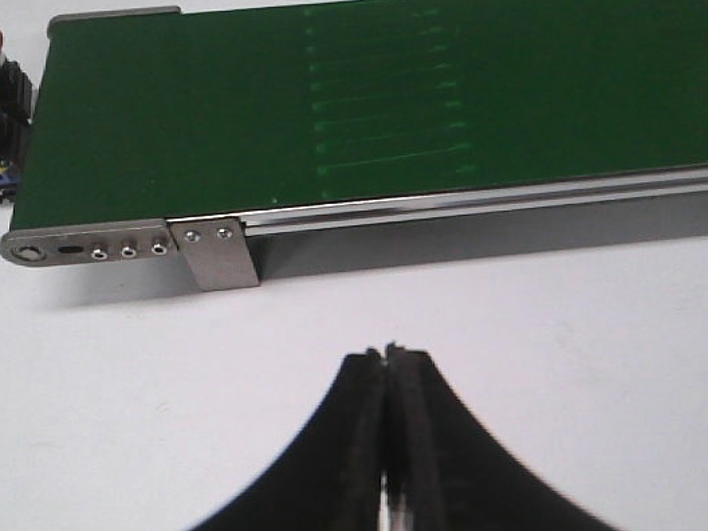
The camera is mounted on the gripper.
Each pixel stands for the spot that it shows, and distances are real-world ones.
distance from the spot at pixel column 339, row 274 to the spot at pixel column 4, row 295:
19.1 centimeters
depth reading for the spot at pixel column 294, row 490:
7.5 centimeters
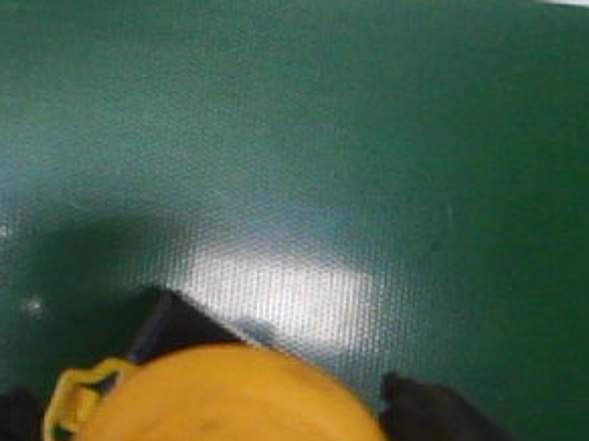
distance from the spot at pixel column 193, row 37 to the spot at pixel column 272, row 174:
2.9 centimeters
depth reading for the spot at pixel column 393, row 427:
12.4 centimeters
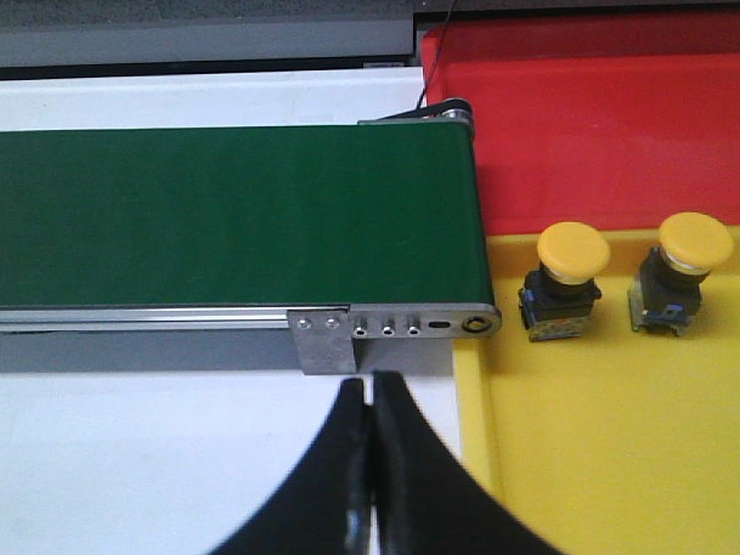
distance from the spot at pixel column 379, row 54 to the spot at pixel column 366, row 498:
54.3 centimeters
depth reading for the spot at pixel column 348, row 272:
32.9 centimeters
